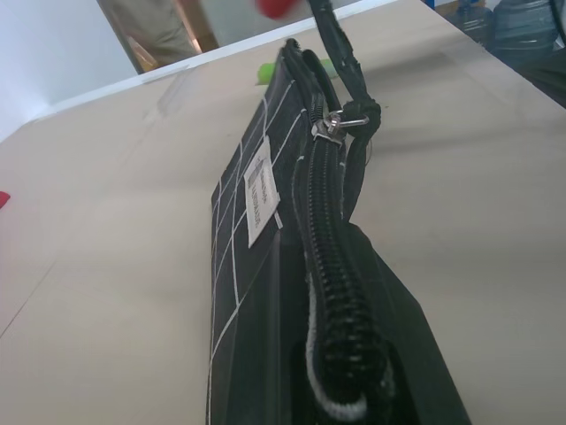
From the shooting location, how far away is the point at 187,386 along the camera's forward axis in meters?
0.160

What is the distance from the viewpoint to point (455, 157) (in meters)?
0.221

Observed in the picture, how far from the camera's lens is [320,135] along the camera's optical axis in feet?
0.312

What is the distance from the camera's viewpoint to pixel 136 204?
0.315 m

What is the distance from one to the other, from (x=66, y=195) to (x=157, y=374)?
0.969ft

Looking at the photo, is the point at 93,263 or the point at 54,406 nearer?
the point at 54,406

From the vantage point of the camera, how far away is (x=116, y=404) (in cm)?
16.5

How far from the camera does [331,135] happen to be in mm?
95

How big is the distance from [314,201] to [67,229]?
0.323 m

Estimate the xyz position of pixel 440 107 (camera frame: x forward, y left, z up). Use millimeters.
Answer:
(272, -125, 81)

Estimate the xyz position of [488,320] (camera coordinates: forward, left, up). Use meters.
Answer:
(0.138, -0.083, -0.044)

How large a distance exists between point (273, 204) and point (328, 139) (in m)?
0.042

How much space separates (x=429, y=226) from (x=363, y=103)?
10.3 centimetres

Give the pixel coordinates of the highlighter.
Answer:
(264, 71)

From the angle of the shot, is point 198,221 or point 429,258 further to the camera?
point 198,221

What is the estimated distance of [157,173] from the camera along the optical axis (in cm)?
35.2

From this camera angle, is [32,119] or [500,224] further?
[32,119]

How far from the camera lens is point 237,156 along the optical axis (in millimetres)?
219
